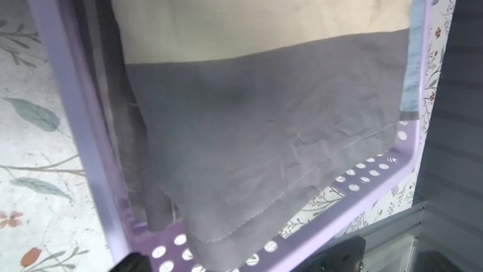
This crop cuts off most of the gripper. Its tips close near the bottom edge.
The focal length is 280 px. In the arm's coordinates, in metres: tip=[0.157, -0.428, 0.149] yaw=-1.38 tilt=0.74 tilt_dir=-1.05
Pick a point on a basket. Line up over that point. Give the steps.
Basket: pixel (63, 31)
Going straight down, the gripper lands at: (212, 202)
Offset right in the image ~ -0.044 m
Offset up in the image ~ 0.073 m
Image right, in the arm's axes = (cos(yaw), sin(yaw)) = (cos(-1.38), sin(-1.38)) = (0.190, -0.982)
Image up, in the arm's axes = (-sin(yaw), cos(yaw)) = (0.982, 0.190)
Move = offset right * image right + offset up * image up = -0.044 * (0.190, -0.982) + 0.073 * (0.982, 0.190) = (0.063, 0.057) m
Goal = tip + move = (0.157, -0.428) + (0.063, 0.057) = (0.220, -0.371) m
Distance to move = sqrt(0.063**2 + 0.057**2) = 0.085 m
Lined up already (within 0.02 m)? 0.085 >= 0.02, so no
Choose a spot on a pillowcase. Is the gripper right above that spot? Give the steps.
Pillowcase: pixel (248, 8)
Going straight down, the gripper lands at: (212, 202)
Offset right in the image ~ 0.024 m
Offset up in the image ~ 0.082 m
Image right, in the arm's axes = (cos(yaw), sin(yaw)) = (cos(-1.38), sin(-1.38)) = (0.190, -0.982)
Image up, in the arm's axes = (-sin(yaw), cos(yaw)) = (0.982, 0.190)
Move = offset right * image right + offset up * image up = 0.024 * (0.190, -0.982) + 0.082 * (0.982, 0.190) = (0.085, -0.008) m
Goal = tip + move = (0.157, -0.428) + (0.085, -0.008) = (0.242, -0.436) m
Distance to move = sqrt(0.085**2 + (-0.008)**2) = 0.085 m
Lined up (within 0.02 m)? 0.085 >= 0.02, so no
